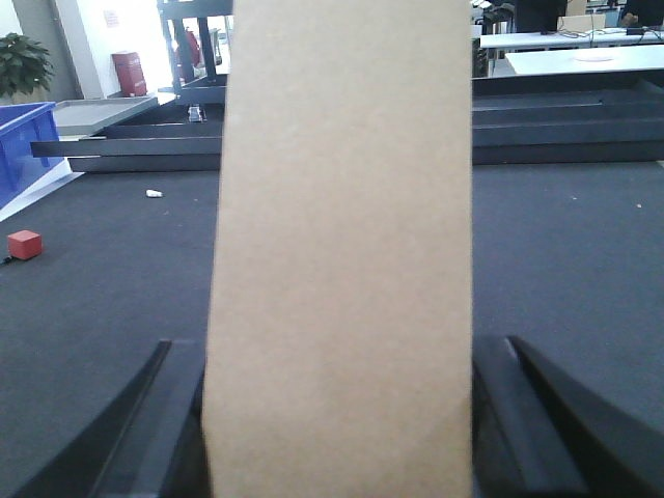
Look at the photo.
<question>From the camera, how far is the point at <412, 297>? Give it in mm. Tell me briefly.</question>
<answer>It's 89 millimetres away.</answer>
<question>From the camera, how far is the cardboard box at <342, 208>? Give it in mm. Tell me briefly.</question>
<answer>It's 91 millimetres away.</answer>
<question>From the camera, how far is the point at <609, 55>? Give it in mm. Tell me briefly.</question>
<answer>It's 2032 millimetres away.</answer>
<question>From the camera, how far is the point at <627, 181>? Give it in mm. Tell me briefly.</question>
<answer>It's 917 millimetres away.</answer>
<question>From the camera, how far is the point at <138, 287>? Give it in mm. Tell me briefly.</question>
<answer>It's 737 millimetres away.</answer>
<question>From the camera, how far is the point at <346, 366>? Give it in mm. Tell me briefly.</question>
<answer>It's 88 millimetres away.</answer>
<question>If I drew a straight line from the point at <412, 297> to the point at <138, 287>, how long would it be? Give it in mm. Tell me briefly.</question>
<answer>Estimated: 715 millimetres.</answer>
